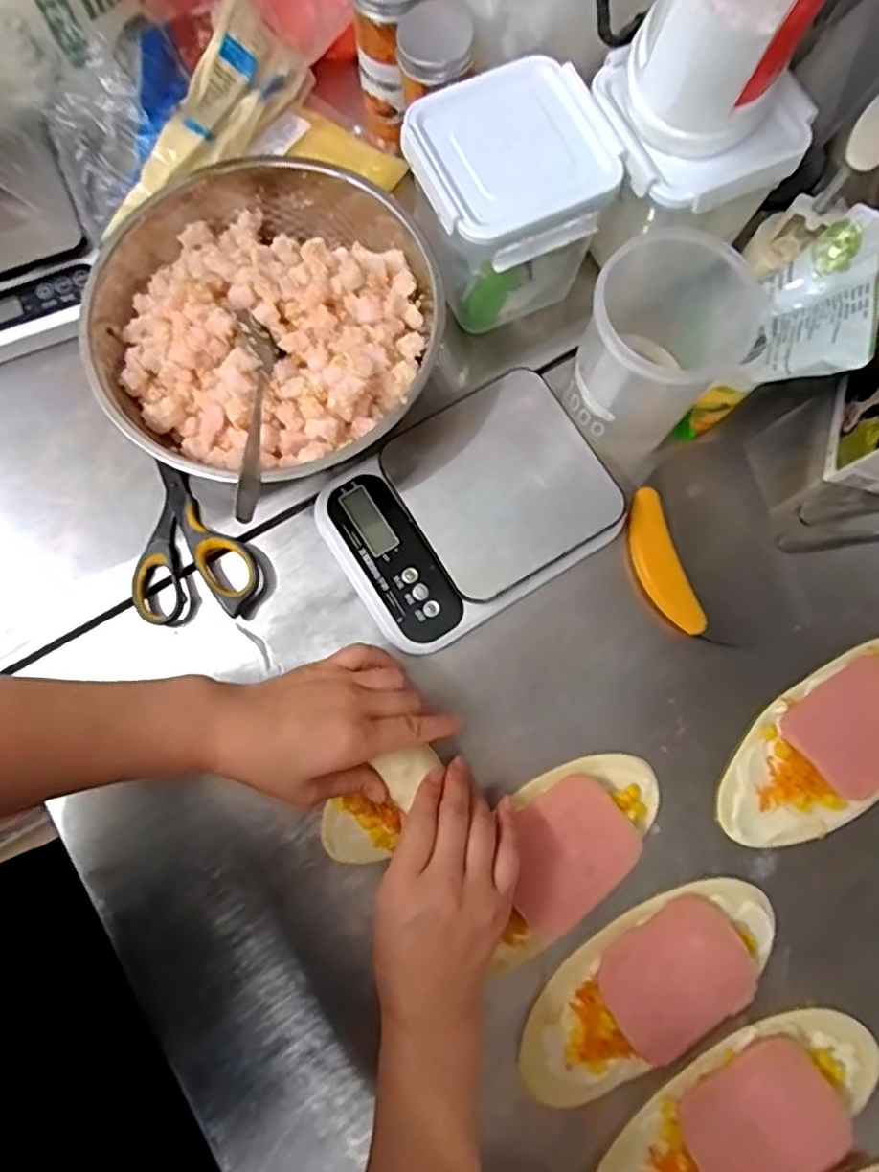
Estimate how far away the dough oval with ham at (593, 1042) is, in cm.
42.4
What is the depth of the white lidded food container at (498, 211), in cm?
46.7
